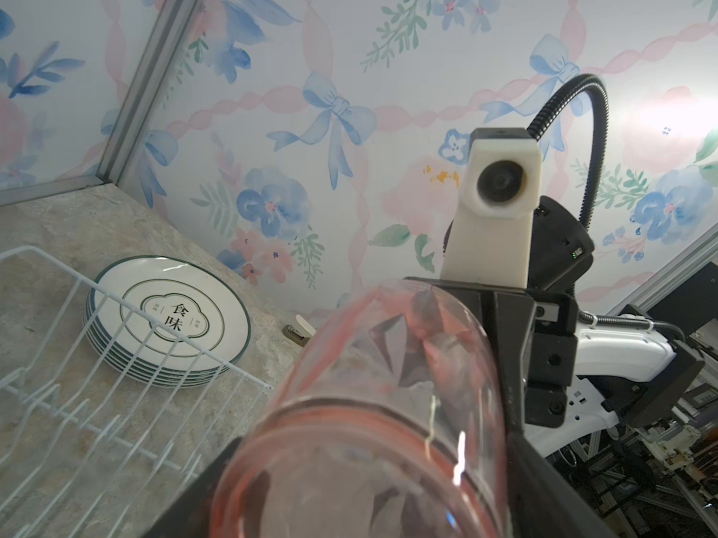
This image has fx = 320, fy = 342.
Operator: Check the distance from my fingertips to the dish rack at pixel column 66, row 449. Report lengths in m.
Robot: I'd put it at 0.377 metres.
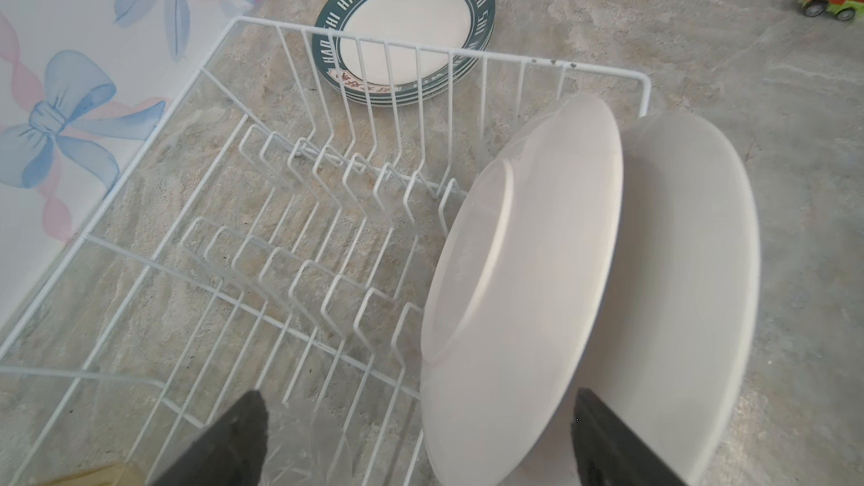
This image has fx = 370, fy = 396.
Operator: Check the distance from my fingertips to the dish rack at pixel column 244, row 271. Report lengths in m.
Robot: I'd put it at 0.305 metres.
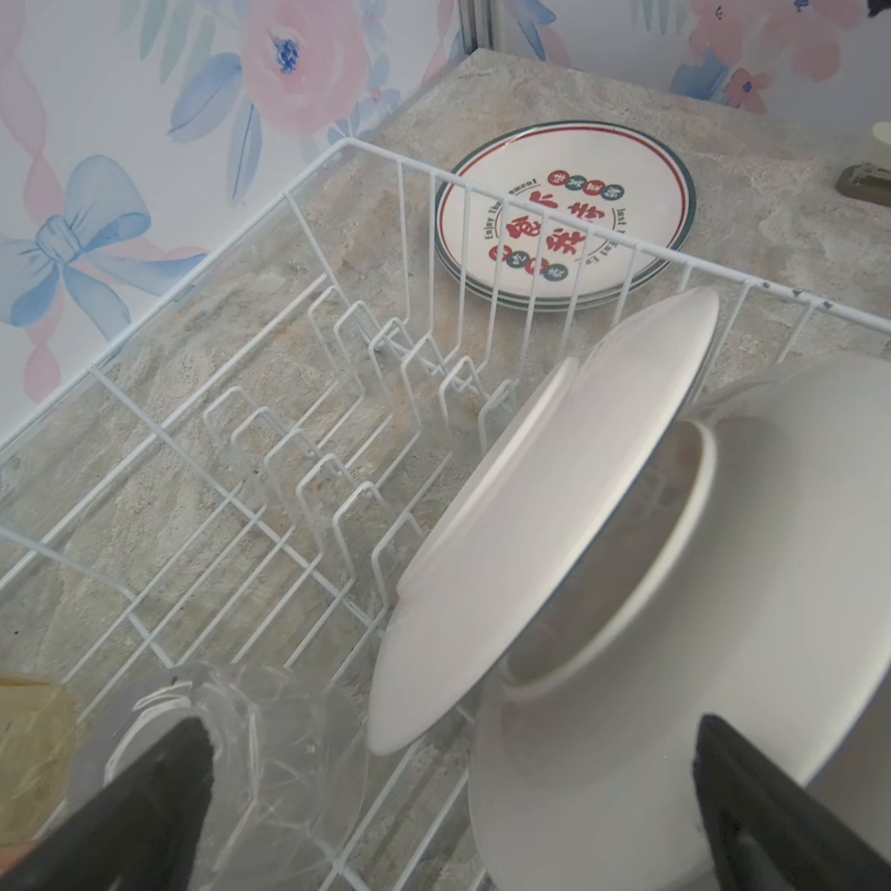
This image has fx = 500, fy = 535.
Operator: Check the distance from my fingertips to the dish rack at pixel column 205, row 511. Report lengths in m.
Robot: I'd put it at 0.296 metres.
